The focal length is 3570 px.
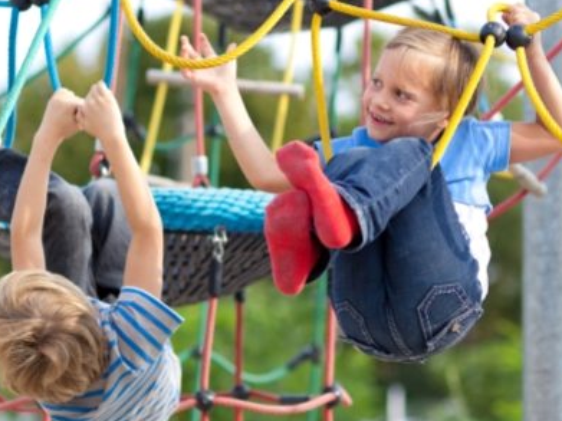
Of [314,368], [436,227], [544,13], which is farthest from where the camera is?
[314,368]

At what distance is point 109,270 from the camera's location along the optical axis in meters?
6.28

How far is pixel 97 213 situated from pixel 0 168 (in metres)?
0.35

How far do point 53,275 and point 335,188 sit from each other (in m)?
1.25

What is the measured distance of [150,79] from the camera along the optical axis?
7.82 m

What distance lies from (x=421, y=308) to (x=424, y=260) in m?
0.07

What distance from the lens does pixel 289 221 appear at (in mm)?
4399

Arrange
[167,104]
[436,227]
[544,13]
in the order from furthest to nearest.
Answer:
[167,104] > [544,13] > [436,227]

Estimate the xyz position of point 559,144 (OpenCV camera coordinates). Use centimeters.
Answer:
(44, -10, 566)

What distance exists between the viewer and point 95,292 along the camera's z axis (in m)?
6.29

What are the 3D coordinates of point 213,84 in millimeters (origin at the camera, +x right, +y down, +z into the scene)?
(-98, -184, 5174)

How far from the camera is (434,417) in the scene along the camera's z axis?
2014cm

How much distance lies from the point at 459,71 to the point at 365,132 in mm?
185

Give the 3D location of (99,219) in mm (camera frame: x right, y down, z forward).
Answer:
(-316, 15, 6222)

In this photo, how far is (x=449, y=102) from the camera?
17.2 ft

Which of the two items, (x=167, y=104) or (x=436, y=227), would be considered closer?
(x=436, y=227)

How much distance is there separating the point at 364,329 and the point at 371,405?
45.1 ft

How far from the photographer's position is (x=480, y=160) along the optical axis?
539cm

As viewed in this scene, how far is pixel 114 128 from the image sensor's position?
522 cm

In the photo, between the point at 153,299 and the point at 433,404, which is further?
the point at 433,404

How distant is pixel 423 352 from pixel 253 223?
125cm

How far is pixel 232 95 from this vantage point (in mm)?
5179

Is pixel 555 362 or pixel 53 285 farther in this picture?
pixel 555 362
